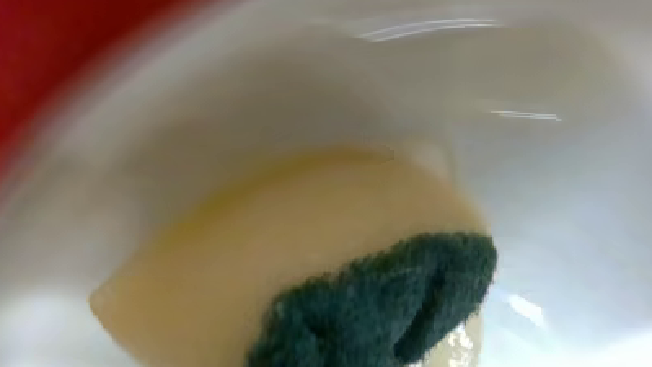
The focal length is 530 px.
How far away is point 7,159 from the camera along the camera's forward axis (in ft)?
0.263

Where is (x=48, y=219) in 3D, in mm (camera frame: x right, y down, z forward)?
(-44, 6, 86)

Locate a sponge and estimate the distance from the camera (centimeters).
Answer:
(266,278), 9.0 centimeters

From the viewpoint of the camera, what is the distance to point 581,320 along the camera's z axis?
11.9 centimetres

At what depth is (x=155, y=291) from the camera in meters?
0.092

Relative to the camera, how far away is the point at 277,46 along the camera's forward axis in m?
0.086

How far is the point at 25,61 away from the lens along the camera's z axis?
77 millimetres

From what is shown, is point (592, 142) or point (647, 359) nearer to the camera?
point (592, 142)

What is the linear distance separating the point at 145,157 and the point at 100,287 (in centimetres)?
2.5

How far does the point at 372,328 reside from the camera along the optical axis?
0.091m

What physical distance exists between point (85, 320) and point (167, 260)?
0.018 m

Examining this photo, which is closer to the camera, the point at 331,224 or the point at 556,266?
the point at 331,224

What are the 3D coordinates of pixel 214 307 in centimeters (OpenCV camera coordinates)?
(-1.9, 2.1, 9.1)

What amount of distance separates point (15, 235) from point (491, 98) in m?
0.085

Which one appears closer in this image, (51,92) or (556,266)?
(51,92)

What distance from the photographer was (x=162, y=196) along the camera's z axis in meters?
0.092

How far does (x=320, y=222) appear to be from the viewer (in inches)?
3.63
